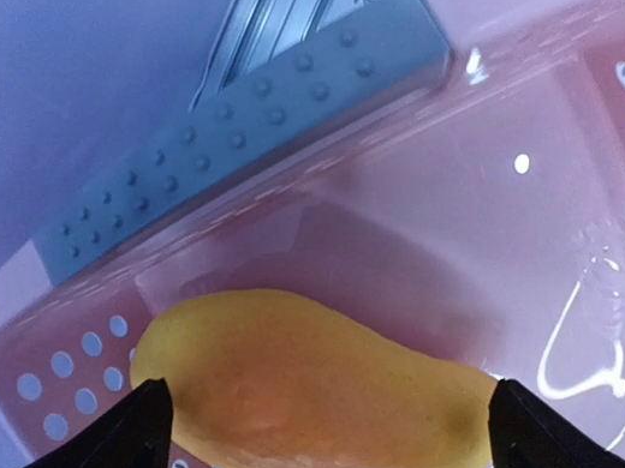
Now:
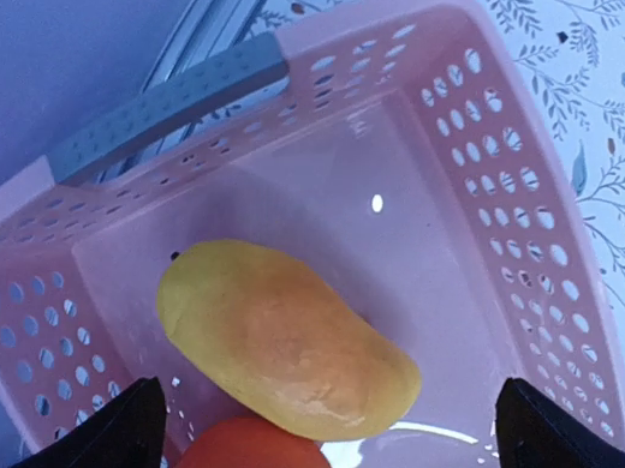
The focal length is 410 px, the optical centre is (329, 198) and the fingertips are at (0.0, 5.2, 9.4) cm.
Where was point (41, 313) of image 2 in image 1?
[98, 378]
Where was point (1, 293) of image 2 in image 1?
[42, 375]
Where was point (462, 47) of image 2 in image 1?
out of view
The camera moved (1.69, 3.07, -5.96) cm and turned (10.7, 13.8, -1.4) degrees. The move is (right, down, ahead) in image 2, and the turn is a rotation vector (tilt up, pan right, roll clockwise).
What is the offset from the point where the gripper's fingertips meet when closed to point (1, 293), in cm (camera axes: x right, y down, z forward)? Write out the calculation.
In image 1: (42, 375)
Lens distortion: too large to triangulate
Depth by eye ≈ 12.3 cm
Right of the camera ≈ -12.9 cm
Down from the camera ≈ 3.7 cm
From the fingertips = (right, down, depth) − fingertips = (-12.9, 3.7, 12.3) − (0.0, 5.2, 9.4) = (-12.9, -1.5, 2.9) cm
Between the fingers? no
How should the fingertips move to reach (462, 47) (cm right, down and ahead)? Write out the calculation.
In image 1: out of view, so can't triangulate
Depth by eye ≈ 13.0 cm
Right of the camera ≈ 4.6 cm
Down from the camera ≈ -5.2 cm
From the fingertips = (right, down, depth) − fingertips = (4.6, -5.2, 13.0) − (0.0, 5.2, 9.4) = (4.6, -10.4, 3.6) cm
Between the fingers? no
